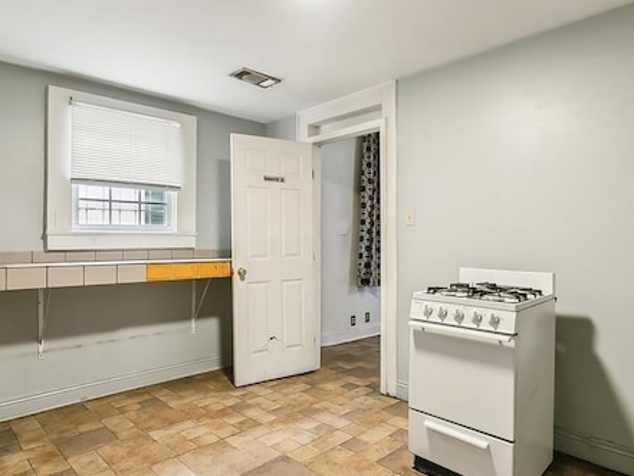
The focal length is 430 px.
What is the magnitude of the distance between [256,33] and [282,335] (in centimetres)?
233

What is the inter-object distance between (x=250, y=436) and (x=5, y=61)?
2872 millimetres

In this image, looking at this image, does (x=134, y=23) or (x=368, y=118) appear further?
(x=368, y=118)

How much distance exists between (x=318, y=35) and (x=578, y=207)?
1.74 m

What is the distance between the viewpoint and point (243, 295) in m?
3.50

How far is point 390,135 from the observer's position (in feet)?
10.7

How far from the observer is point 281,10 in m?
2.25

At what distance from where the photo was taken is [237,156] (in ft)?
11.6

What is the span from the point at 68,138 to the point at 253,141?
138 cm

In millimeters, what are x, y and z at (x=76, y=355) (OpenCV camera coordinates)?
(-1772, 869, 3074)

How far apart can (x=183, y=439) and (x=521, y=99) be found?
285 centimetres

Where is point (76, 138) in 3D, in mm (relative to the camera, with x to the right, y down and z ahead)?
(-1736, -712, 3072)

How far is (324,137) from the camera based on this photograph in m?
3.87

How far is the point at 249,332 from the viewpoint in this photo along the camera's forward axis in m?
3.49

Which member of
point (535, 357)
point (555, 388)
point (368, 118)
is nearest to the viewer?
point (535, 357)

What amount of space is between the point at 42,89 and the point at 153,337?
200cm

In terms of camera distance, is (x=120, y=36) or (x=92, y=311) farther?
(x=92, y=311)

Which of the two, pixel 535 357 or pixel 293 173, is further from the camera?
pixel 293 173

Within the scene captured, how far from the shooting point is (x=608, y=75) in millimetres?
2331

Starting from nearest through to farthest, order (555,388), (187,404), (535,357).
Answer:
(535,357) → (555,388) → (187,404)

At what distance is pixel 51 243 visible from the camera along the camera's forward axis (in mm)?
2942

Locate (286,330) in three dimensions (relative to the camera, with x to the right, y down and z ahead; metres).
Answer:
(-0.27, 0.80, 3.71)

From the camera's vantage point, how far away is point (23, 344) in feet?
9.29
